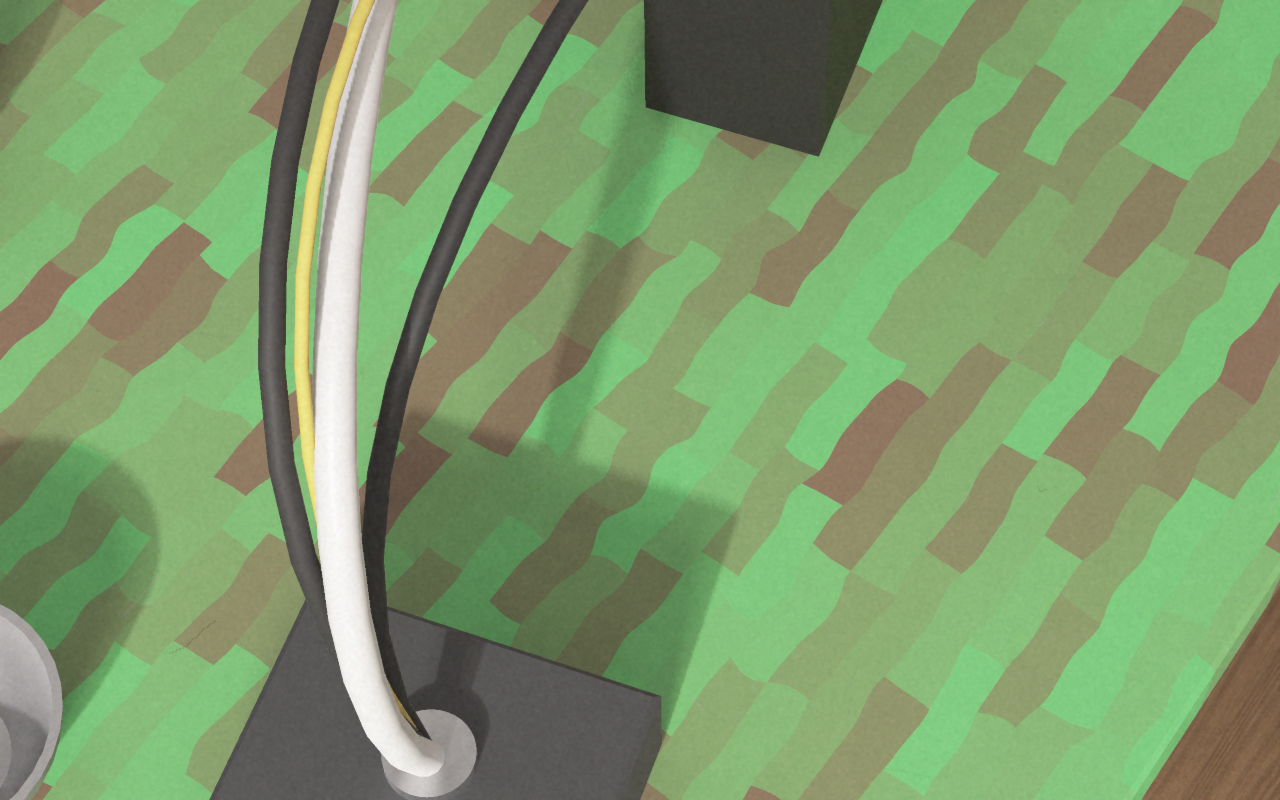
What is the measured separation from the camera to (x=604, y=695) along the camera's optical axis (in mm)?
767

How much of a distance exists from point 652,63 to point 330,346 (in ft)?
0.952

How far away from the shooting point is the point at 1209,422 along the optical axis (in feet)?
2.811

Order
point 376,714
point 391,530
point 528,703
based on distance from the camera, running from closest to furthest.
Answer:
point 376,714 < point 528,703 < point 391,530

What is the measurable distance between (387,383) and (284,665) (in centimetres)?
12.7

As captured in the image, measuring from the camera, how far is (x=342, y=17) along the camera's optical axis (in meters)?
0.947

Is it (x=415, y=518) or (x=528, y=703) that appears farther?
(x=415, y=518)

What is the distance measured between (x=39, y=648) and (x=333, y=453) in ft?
0.597

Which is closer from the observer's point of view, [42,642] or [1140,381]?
[42,642]

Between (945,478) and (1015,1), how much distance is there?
19.8 centimetres

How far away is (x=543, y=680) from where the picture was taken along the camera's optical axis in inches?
30.31

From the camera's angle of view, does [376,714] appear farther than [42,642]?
No

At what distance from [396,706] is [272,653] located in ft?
0.419

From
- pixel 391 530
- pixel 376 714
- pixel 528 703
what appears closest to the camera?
pixel 376 714

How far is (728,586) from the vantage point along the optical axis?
2.716 ft

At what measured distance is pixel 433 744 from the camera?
0.744m

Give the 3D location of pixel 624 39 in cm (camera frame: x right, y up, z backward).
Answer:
(-0.5, 12.7, -94.1)

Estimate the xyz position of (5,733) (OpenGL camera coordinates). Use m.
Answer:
(-0.190, -0.100, -0.800)

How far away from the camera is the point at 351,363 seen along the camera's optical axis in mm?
642

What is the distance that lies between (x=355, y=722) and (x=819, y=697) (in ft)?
0.469

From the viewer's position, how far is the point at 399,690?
72.9 cm

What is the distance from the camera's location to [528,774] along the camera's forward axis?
755 millimetres

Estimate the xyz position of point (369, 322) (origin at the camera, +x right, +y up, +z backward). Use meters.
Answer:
(-0.089, 0.026, -0.880)
